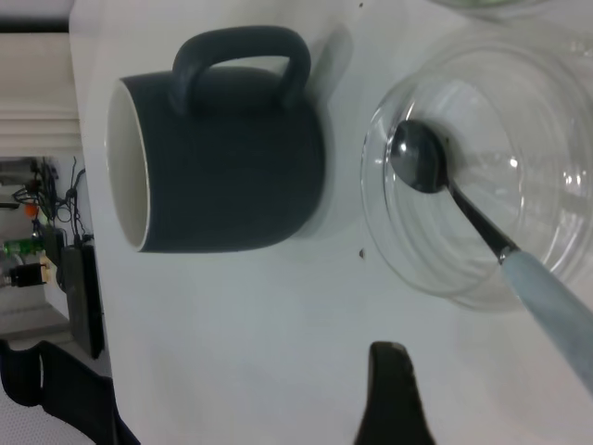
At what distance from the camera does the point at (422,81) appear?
Somewhere near 20.8 cm.
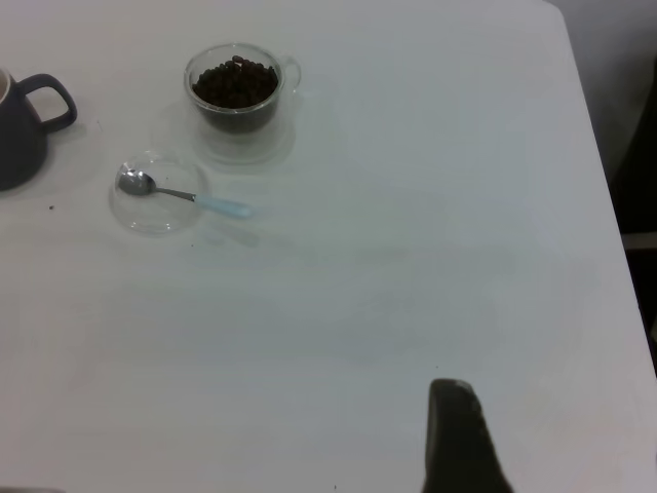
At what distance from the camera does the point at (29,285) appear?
Somewhere near 51.7 cm.
